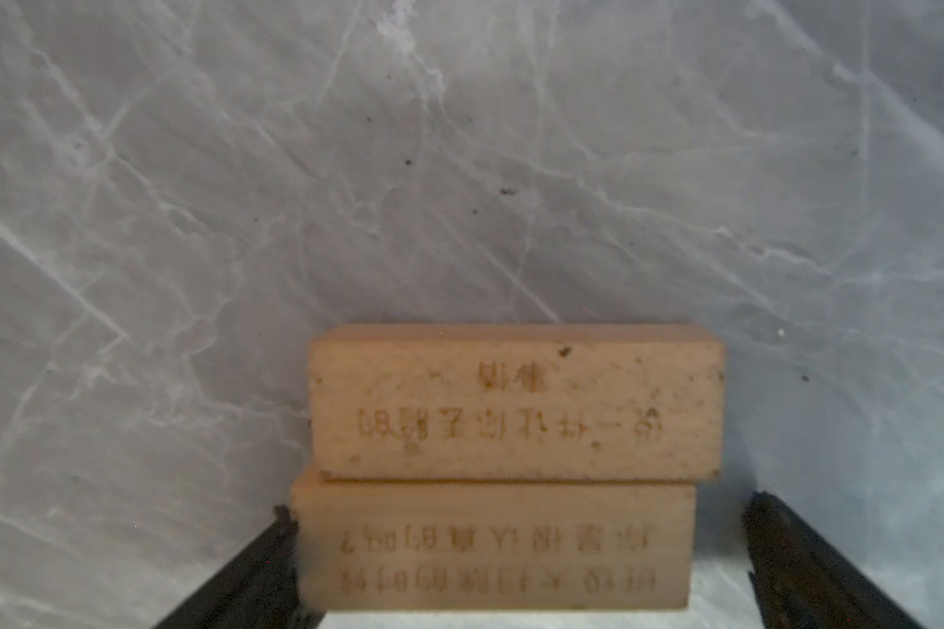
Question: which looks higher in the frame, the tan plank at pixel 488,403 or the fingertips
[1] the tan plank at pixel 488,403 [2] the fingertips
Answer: 1

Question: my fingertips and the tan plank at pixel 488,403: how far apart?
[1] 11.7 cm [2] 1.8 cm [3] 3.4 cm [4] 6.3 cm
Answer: 3

